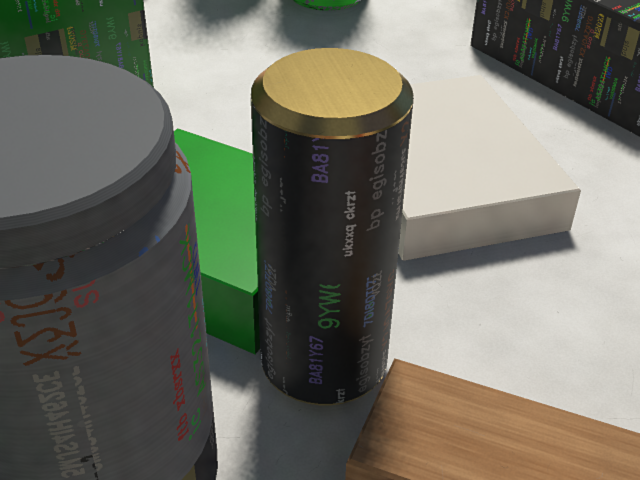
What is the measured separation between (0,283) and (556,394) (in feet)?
0.772

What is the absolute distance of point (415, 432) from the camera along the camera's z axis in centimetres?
30.0

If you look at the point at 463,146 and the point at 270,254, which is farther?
the point at 463,146

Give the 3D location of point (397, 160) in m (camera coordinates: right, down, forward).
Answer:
(0.025, -0.026, 0.280)

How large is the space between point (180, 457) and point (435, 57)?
1.235ft

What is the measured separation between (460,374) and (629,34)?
0.780ft

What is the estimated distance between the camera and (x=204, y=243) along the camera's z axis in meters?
0.368

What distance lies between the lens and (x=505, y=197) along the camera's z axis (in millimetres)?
412

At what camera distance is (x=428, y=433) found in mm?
300

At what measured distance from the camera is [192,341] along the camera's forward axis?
10.04 inches

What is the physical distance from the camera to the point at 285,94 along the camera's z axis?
0.892 feet

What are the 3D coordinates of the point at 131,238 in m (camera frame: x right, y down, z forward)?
(-0.046, 0.000, 0.213)

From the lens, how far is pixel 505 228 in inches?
16.56

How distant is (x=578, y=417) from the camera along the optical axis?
30.7 cm

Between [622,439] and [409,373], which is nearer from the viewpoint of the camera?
[622,439]

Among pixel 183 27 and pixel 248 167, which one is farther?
pixel 183 27

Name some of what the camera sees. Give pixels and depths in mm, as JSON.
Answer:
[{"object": "box", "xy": [477, 174], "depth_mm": 426}]

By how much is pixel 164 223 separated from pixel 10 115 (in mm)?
50
